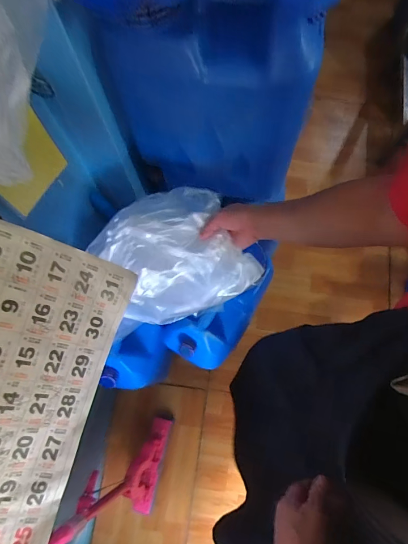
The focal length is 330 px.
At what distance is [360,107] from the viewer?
4.593 feet

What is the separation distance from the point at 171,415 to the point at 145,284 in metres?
0.63

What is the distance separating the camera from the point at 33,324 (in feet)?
1.19

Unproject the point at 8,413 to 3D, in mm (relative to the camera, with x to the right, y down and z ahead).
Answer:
(-202, 148, 348)

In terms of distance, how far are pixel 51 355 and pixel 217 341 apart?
43.7 centimetres

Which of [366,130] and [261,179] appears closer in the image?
[261,179]

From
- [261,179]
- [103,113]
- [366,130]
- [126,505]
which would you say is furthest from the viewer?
[366,130]

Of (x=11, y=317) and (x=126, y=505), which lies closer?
(x=11, y=317)

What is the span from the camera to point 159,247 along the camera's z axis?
1.966 feet

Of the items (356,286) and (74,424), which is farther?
(356,286)

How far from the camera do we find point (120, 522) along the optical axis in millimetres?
988

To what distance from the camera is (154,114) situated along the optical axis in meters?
0.58

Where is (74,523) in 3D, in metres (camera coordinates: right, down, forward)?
(-0.242, 0.470, 0.607)

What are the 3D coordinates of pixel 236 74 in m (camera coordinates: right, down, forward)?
(0.048, -0.284, 0.502)

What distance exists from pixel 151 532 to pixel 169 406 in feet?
1.22

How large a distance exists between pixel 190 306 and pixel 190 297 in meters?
0.03

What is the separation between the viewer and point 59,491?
37.5 centimetres

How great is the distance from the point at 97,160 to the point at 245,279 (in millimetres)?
391

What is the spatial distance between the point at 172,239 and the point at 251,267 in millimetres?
162

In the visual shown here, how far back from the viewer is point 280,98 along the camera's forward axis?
534 millimetres

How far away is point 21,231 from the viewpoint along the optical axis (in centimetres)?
35.5

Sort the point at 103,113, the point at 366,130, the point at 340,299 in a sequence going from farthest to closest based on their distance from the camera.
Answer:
the point at 366,130
the point at 340,299
the point at 103,113

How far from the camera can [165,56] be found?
0.49 m
